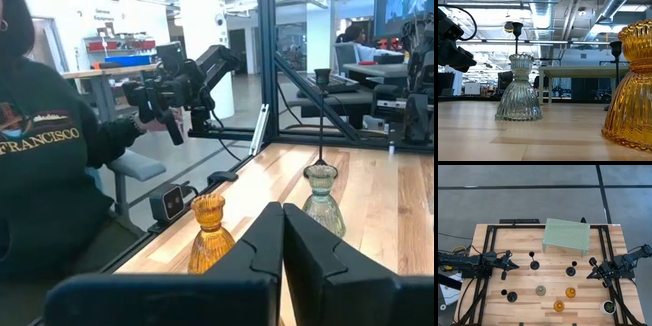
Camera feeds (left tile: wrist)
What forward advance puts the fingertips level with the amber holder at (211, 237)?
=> 18.8 cm
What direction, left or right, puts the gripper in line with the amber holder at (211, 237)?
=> left
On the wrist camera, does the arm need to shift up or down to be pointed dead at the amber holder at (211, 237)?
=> down
